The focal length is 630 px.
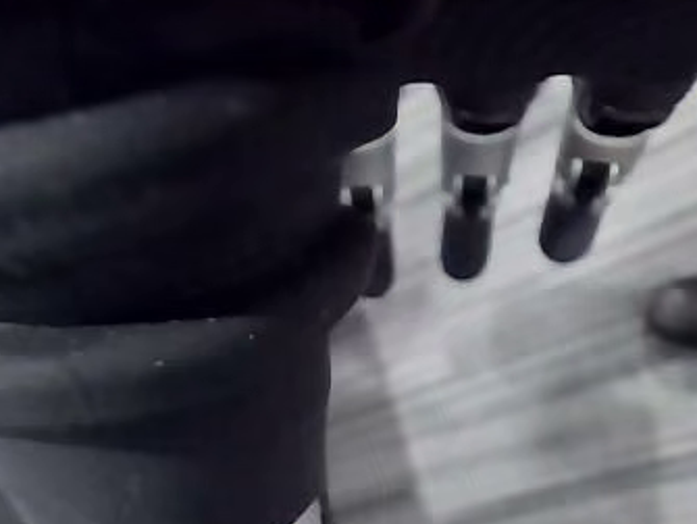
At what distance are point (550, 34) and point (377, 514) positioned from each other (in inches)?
28.91

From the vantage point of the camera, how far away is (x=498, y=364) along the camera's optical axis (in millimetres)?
645

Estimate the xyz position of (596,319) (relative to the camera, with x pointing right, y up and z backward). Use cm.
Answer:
(24.5, -5.4, -59.0)

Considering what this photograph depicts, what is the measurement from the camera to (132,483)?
0.206 ft

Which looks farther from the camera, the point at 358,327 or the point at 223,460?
the point at 358,327

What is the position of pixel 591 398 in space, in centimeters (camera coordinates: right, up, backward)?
(24.4, -13.4, -59.0)

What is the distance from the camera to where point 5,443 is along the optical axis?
6.2 cm

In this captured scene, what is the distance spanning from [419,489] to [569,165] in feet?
2.040

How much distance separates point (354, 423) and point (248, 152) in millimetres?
730

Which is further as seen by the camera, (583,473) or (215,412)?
(583,473)

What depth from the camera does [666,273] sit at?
55.8cm

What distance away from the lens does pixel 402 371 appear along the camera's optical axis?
2.340 feet

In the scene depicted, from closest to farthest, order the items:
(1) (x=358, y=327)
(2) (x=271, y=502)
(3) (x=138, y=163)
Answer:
(3) (x=138, y=163) → (2) (x=271, y=502) → (1) (x=358, y=327)

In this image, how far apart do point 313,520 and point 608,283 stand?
0.568 m

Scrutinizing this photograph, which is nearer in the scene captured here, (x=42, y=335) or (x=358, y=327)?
(x=42, y=335)

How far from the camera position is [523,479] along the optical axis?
0.626m

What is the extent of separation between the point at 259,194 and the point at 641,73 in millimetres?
71

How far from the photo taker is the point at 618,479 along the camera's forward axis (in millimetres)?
572

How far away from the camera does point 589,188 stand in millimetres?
153

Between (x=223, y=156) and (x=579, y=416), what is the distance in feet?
2.027

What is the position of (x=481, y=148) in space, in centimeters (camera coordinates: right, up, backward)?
(3.1, 2.6, -14.5)

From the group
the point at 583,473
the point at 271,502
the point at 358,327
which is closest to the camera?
the point at 271,502

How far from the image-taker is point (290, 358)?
2.58 inches
